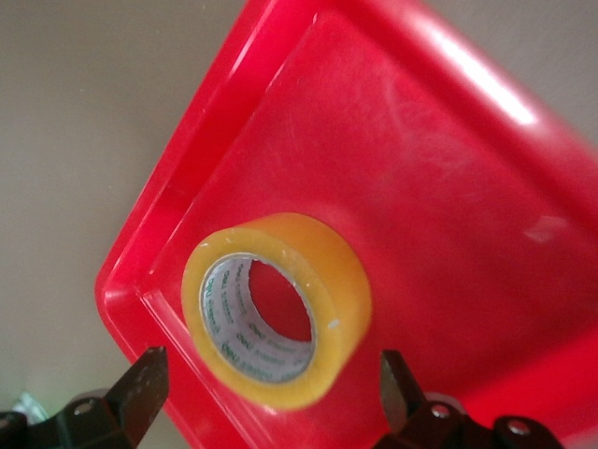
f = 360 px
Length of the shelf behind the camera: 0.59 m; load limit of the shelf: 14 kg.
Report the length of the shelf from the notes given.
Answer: The shelf is 0.59 m long.
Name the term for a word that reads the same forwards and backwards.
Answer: A palindrome
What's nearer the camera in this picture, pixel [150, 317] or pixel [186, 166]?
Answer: pixel [186, 166]
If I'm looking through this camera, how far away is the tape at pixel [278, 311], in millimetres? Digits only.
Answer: 272
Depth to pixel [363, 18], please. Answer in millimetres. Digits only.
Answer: 193
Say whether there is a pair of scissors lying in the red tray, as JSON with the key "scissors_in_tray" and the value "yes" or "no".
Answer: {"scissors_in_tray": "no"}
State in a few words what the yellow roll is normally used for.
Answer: Sealing boxes and packages
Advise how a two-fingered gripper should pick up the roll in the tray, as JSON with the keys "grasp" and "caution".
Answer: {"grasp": "pinch the wall of the ring with one finger inside the hole and one outside", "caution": "grip firmly but without crushing the cardboard core"}
